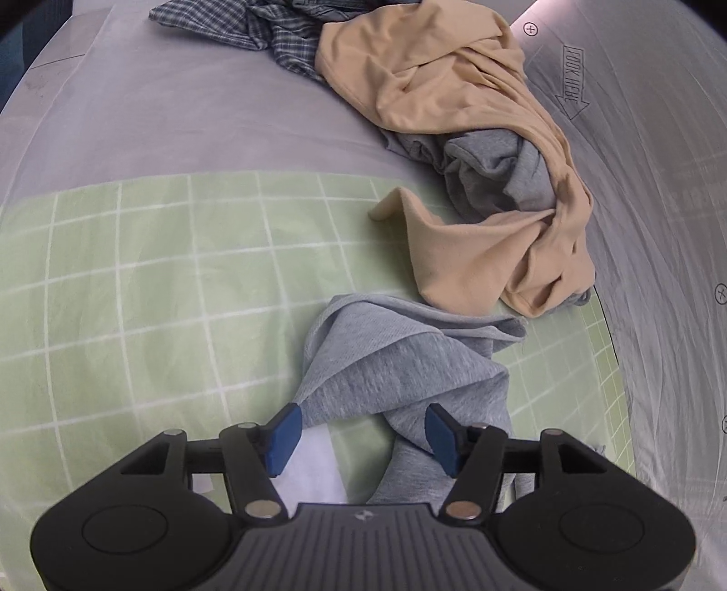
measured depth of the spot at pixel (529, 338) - 293 millimeters
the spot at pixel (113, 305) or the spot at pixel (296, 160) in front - the spot at pixel (113, 305)
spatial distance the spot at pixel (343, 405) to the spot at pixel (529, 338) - 209 millimeters
